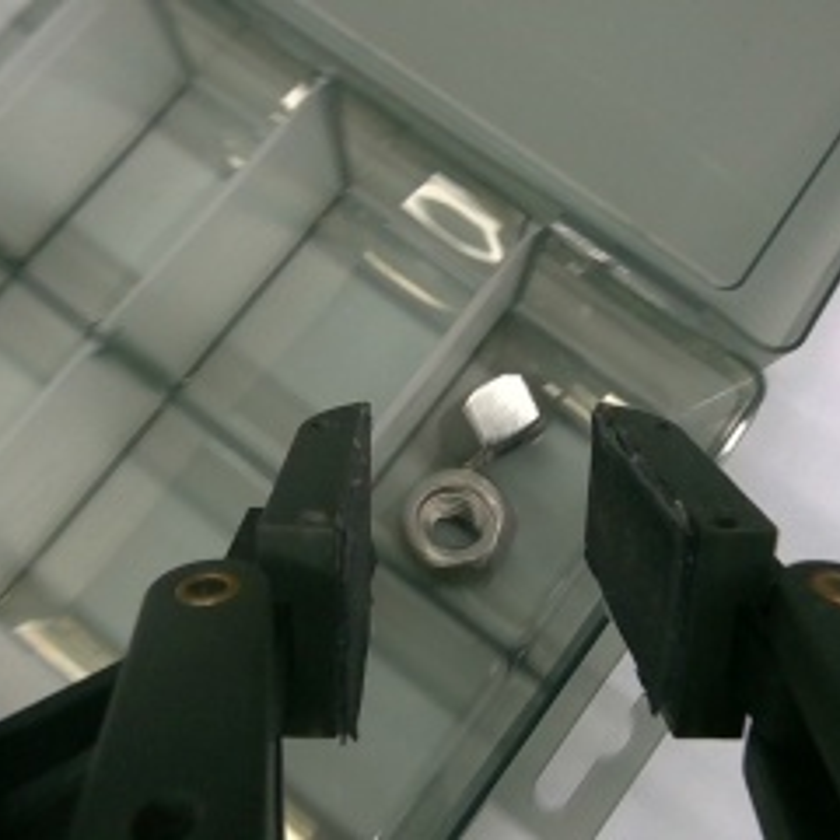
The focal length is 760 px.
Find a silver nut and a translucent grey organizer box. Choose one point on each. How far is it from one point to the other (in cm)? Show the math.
Silver nut: pixel (460, 523), depth ≈ 16.2 cm
Translucent grey organizer box: pixel (92, 232), depth ≈ 17.7 cm
Difference in the image plane ≈ 10.7 cm
Depth difference = 17.7 - 16.2 = 1.5 cm
Straight-line distance = √(difference in the image plane² + depth difference²) = √(10.7² + 1.5²) = 10.8 cm
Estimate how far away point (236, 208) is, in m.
0.140
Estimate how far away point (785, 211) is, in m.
0.173
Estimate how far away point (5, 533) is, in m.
0.146
